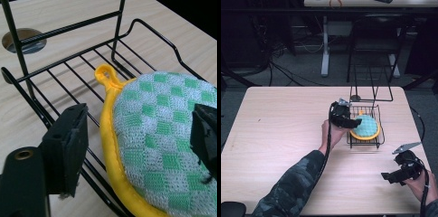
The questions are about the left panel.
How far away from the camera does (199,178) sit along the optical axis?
10.4cm

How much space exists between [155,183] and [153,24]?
268 mm

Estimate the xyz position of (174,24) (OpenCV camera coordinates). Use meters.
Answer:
(0.110, -0.138, 0.315)

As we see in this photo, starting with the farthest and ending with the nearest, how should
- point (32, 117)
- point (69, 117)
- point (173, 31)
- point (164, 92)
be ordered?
point (173, 31) → point (32, 117) → point (164, 92) → point (69, 117)

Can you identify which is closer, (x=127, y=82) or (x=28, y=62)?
(x=127, y=82)

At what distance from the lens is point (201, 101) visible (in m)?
0.14

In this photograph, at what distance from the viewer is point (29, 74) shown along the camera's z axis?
0.17 meters

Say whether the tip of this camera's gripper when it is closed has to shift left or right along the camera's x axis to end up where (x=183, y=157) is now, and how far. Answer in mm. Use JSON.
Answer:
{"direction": "right", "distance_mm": 23}

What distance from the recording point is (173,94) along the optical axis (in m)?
0.14

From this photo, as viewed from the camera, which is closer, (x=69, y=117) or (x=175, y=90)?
(x=69, y=117)

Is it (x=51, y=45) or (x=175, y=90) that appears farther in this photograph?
(x=51, y=45)

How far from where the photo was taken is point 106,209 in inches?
5.91

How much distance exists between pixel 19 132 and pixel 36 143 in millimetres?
19

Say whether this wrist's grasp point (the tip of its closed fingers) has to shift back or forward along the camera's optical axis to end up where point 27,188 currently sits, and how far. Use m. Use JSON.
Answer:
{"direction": "back", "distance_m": 0.058}

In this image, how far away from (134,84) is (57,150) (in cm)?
9.1

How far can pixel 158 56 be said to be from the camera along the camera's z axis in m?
0.26

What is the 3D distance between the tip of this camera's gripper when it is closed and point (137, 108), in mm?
19

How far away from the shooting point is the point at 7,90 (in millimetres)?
200

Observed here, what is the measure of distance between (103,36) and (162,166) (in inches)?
8.27

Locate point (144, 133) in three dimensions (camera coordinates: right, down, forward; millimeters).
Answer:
(22, 15, 118)

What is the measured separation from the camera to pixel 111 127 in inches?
5.12

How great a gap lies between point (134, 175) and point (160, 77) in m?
0.08

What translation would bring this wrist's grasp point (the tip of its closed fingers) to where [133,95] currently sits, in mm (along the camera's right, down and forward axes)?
(0, -17, 25)

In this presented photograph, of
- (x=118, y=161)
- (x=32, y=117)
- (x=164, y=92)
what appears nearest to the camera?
(x=118, y=161)

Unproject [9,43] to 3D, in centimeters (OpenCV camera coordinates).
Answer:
(-11.6, -7.6, 23.9)

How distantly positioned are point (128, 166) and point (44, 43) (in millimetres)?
197

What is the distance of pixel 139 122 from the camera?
0.12 metres
